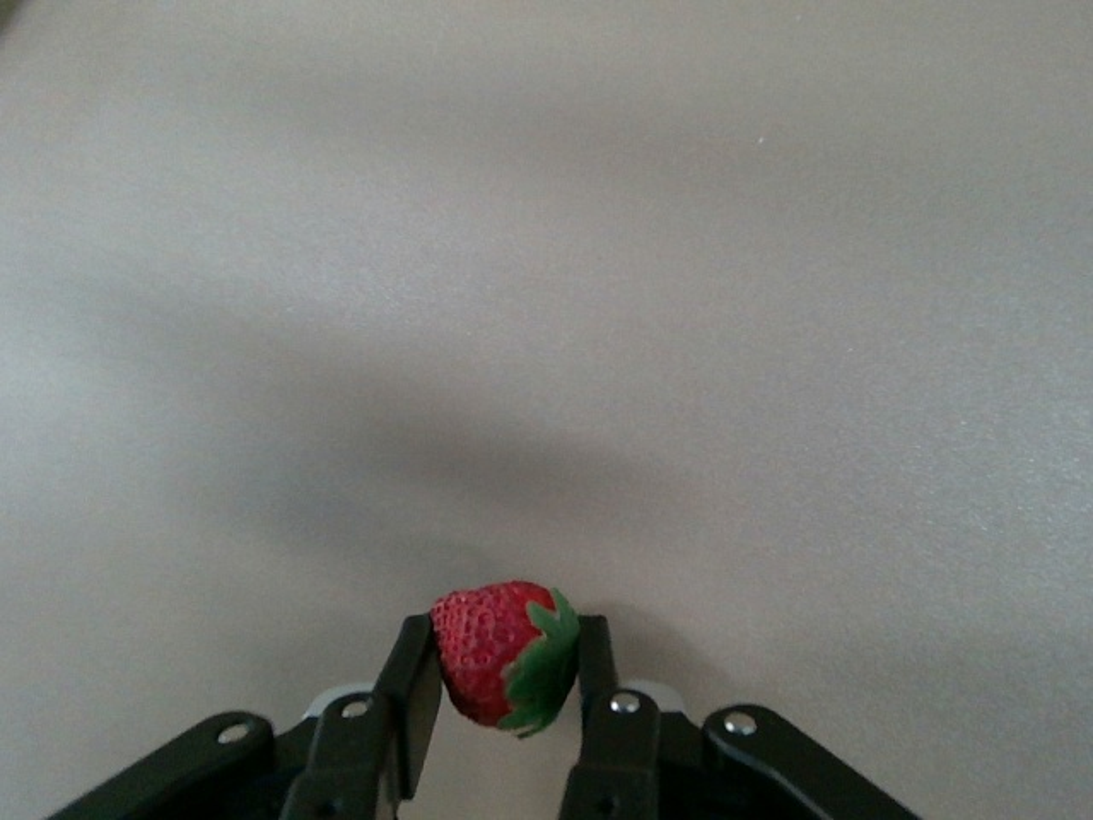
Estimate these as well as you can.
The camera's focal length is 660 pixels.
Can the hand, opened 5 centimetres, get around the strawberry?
Yes
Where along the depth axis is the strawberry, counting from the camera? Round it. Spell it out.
Fourteen centimetres
